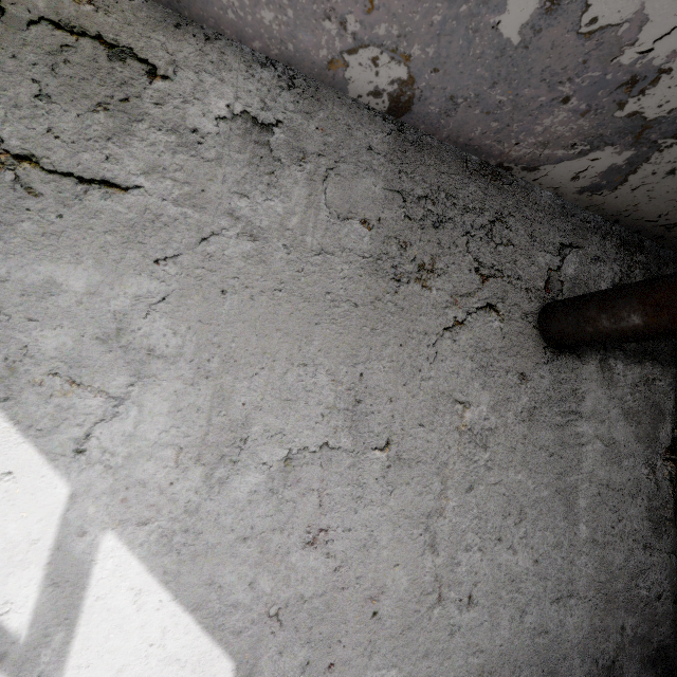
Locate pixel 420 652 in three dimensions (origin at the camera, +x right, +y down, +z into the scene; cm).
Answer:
(74, 282, 304)

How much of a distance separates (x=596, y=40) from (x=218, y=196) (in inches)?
129

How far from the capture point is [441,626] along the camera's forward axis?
10.3 ft

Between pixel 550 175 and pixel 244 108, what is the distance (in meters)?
3.56

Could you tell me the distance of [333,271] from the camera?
321 cm

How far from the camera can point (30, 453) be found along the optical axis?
2287mm

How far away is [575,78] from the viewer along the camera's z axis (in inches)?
117

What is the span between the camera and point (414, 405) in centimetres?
332

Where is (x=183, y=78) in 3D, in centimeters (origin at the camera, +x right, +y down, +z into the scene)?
(-135, -226, 295)

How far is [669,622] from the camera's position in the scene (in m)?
4.15

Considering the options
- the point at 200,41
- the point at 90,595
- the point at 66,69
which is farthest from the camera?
the point at 200,41

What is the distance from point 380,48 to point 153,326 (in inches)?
121

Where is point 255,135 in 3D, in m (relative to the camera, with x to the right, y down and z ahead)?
(-0.76, -1.86, 3.11)

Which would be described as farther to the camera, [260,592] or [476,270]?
[476,270]

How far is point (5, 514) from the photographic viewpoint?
7.24 ft

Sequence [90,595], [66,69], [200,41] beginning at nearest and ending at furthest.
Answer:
[90,595] < [66,69] < [200,41]

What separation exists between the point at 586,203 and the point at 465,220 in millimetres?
1978

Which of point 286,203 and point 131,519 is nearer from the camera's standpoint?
point 131,519

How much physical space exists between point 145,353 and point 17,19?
2719 mm

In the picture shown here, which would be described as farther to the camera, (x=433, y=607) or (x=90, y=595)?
(x=433, y=607)

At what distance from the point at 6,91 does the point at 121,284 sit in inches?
63.3

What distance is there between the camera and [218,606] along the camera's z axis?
2.55 meters

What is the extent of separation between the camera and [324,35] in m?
2.97
